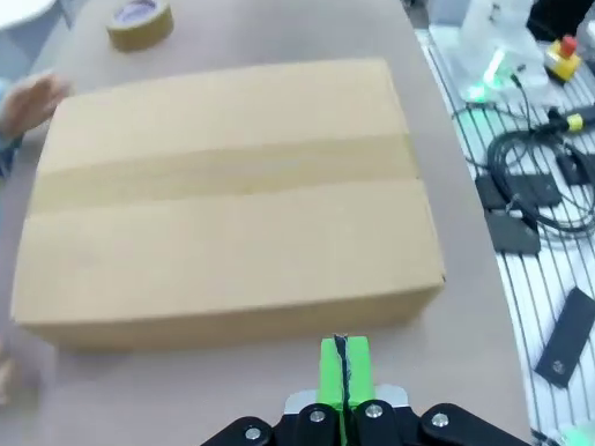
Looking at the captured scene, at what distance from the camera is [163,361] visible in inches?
14.53

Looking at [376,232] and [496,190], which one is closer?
[376,232]

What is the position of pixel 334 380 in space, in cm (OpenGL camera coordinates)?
(1.1, -4.8, -12.2)

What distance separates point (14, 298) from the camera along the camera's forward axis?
0.297m

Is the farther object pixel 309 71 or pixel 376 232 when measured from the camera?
pixel 309 71

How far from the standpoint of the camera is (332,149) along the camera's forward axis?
356 mm

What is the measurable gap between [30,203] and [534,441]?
63.8cm

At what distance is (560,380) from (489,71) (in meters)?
0.559

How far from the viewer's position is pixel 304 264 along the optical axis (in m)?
0.306

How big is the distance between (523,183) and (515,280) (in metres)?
0.170

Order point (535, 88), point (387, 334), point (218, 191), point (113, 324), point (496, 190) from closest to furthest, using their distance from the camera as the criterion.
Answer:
point (113, 324), point (218, 191), point (387, 334), point (496, 190), point (535, 88)

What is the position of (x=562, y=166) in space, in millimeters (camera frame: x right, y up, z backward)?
(471, 107, -641)

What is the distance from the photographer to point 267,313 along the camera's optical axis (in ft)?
0.995

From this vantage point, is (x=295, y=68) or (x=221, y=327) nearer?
(x=221, y=327)

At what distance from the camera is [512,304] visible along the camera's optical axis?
1.771 ft

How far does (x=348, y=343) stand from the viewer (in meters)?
0.141

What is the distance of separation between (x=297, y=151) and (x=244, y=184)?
0.179 feet

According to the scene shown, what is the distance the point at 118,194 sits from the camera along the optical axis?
339mm

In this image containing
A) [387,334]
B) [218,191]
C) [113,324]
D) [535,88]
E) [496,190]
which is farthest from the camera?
[535,88]

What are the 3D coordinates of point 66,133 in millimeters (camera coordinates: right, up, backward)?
(-237, 94, -379)

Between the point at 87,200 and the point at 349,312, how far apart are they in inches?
9.62

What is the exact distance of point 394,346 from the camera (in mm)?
372

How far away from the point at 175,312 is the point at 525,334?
0.478 meters
